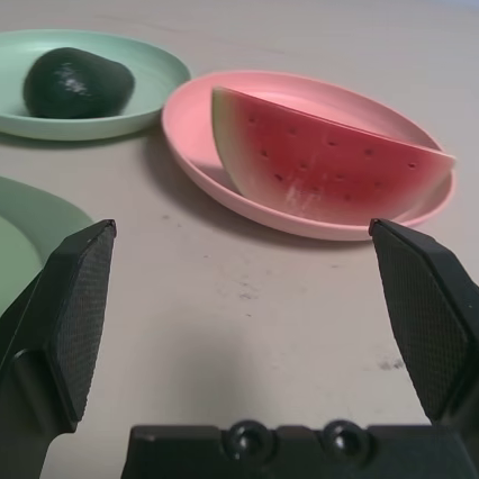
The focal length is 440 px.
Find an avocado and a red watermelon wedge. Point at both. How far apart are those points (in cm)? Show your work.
Avocado: pixel (71, 82), depth ≈ 27.9 cm
Red watermelon wedge: pixel (304, 164), depth ≈ 23.5 cm
Difference in the image plane ≈ 14.8 cm
Depth difference = 27.9 - 23.5 = 4.4 cm
Straight-line distance = √(difference in the image plane² + depth difference²) = √(14.8² + 4.4²) = 15.4 cm
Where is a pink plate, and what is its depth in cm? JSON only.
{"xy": [186, 113], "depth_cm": 31.7}
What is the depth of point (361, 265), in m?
0.24
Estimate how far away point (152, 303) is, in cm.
20.4
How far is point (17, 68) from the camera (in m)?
0.38
